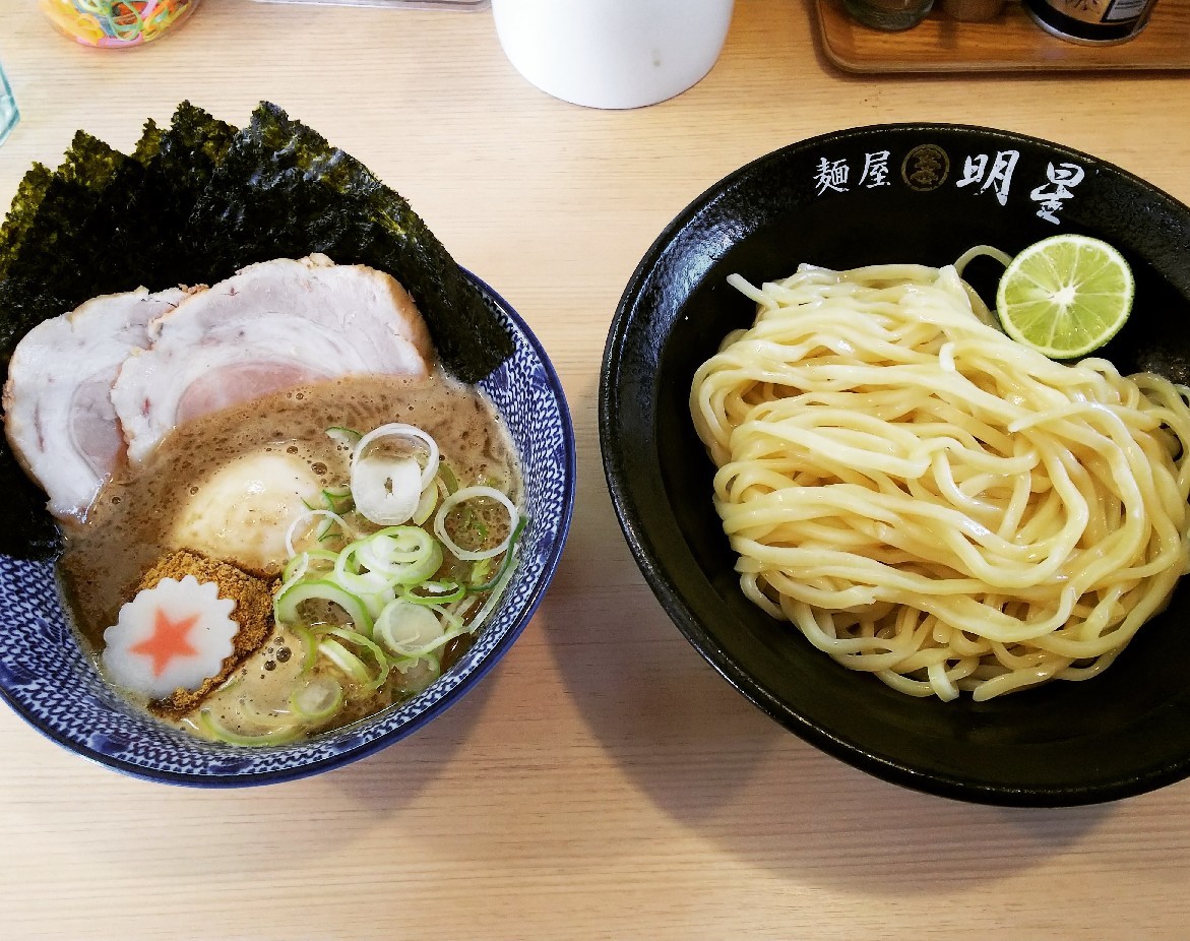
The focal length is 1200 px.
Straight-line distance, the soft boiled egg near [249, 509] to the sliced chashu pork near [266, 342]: 0.056 m.
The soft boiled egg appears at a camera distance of 0.380 m.
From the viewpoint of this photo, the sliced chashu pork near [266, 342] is 0.393 m away.
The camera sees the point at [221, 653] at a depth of 0.354 m.
